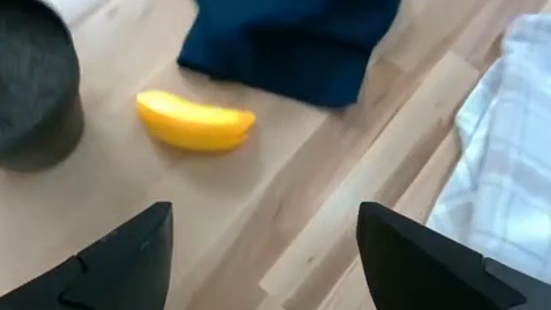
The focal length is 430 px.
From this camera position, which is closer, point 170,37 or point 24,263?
point 24,263

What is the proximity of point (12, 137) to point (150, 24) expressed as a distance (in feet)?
0.604

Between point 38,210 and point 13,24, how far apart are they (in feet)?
0.456

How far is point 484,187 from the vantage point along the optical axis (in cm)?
33.6

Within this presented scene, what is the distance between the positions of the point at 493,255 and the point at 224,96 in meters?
0.237

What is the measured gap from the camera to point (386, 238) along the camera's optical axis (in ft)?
0.305

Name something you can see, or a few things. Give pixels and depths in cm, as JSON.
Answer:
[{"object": "planked wood table", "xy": [245, 238], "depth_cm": 33.3}, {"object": "banana", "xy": [194, 122], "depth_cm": 31.9}]

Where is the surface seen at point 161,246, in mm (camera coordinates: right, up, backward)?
(-24, -19, -89)

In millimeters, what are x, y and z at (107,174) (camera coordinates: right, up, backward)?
(-136, -16, -333)

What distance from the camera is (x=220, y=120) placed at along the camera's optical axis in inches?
12.85

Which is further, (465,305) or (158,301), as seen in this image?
(158,301)

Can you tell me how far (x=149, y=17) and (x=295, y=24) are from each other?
0.137m

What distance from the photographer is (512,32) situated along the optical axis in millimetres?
408

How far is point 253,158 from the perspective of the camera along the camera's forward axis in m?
0.355

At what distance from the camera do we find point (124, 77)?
362 mm

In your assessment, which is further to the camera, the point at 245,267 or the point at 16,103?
the point at 245,267

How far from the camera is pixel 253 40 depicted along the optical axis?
0.348 metres

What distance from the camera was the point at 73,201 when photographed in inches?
12.66
